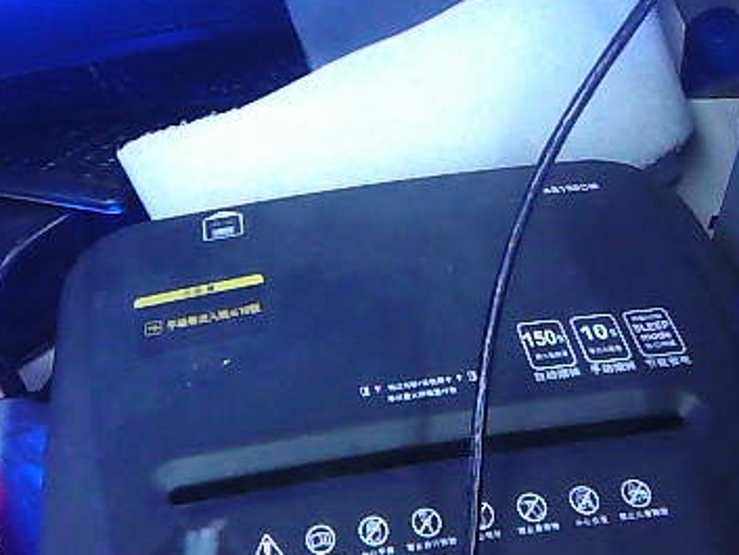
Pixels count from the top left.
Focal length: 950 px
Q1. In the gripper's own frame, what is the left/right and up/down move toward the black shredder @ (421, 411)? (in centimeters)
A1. The gripper should go 6.5 centimeters right and 24.3 centimeters down.

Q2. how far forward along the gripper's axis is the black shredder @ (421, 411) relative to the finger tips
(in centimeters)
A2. 24.6 centimeters more.

